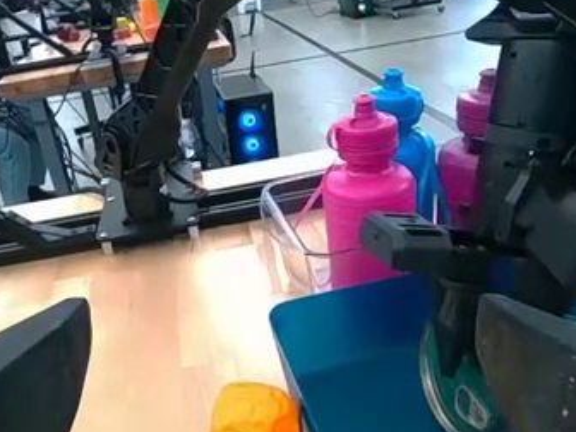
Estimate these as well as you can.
Measured from the camera, point (498,196) is 33.0 centimeters away.
Measured from the camera, point (542,208) is 30.9 centimeters away.
Measured from the camera, point (395,354) is 46.5 centimeters away.
Measured from the camera, point (228,184) is 79.0 centimeters away.
Measured from the camera, point (326,91) is 394.2 centimeters away.
Measured from the camera, point (72,182) is 192.1 centimeters away.
Point (59,21) is at a depth of 209.1 centimeters.
